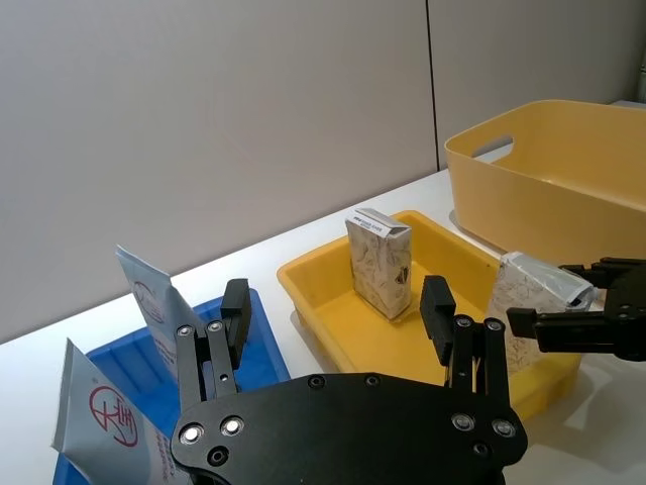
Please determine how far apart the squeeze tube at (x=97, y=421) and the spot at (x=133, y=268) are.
My estimate is 124mm.
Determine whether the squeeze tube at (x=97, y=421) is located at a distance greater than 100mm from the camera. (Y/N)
Y
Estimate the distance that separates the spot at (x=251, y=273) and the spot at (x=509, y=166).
Roughly 390mm.
